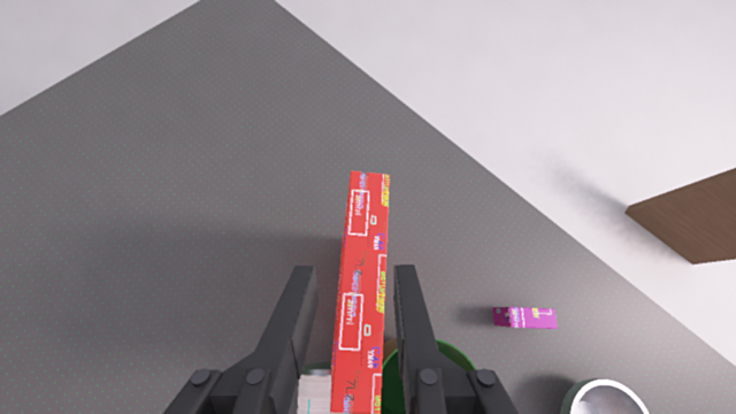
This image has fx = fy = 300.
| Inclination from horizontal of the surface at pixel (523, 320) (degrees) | 0° |
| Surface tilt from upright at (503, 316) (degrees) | 0° |
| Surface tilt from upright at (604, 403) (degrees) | 55° |
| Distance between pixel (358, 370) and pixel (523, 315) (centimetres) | 25.8 cm |
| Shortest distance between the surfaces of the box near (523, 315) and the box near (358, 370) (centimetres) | 16.7 cm |
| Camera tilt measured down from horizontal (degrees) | 70° |
